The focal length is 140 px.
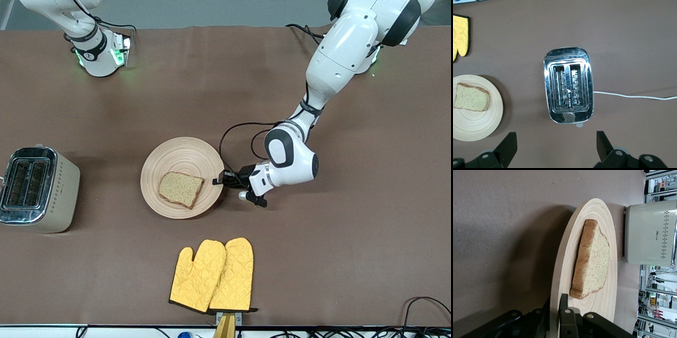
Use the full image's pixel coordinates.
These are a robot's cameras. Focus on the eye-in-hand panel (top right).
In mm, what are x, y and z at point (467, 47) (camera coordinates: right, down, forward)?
(-451, -169, 617)

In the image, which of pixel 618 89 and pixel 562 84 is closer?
pixel 562 84

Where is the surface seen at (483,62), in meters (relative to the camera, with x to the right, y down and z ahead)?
(-0.389, -0.106, 0.633)

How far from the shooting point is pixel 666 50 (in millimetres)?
579

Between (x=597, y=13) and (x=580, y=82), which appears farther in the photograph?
(x=597, y=13)

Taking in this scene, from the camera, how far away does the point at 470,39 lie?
2.052ft

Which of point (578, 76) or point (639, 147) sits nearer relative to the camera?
point (578, 76)

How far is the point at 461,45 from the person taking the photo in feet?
2.010

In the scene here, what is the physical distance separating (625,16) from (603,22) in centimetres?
9.8

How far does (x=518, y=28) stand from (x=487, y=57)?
7.90 inches

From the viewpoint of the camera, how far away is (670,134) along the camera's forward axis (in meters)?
0.601

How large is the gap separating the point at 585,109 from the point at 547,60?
0.650ft

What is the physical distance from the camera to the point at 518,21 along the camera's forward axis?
0.610 metres

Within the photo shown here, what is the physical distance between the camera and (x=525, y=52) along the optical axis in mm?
618

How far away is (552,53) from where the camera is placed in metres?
0.431

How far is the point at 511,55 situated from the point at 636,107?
0.616m

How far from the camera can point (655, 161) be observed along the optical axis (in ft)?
0.303
